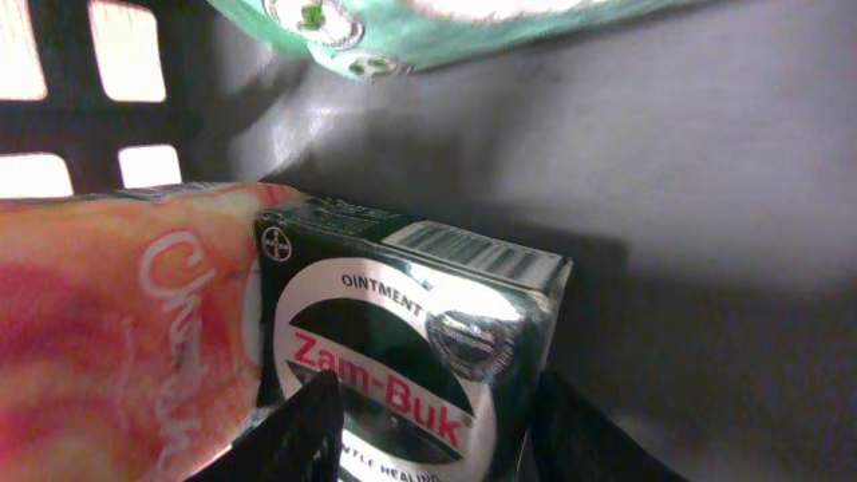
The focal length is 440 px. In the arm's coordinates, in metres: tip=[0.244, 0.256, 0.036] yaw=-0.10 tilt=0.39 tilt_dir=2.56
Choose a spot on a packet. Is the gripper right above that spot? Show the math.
Packet: at (411, 303)
Going straight down, the gripper lands at: (427, 395)
Gap right in the image ~ 0.000 m
Gap up in the image ~ 0.025 m
Image right, in the arm's axes = (cos(yaw), sin(yaw)) = (cos(-0.10), sin(-0.10)) = (0.995, -0.100)
Image up, in the arm's axes = (-sin(yaw), cos(yaw)) = (0.100, 0.995)
Move = gap right * image right + gap up * image up = 0.000 * (0.995, -0.100) + 0.025 * (0.100, 0.995) = (0.003, 0.025) m
Goal = tip + move = (0.244, 0.256) + (0.003, 0.025) = (0.247, 0.281) m
Length of the move = sqrt(0.003**2 + 0.025**2) = 0.025 m
Lined up (within 0.02 m)? 0.025 >= 0.02, so no
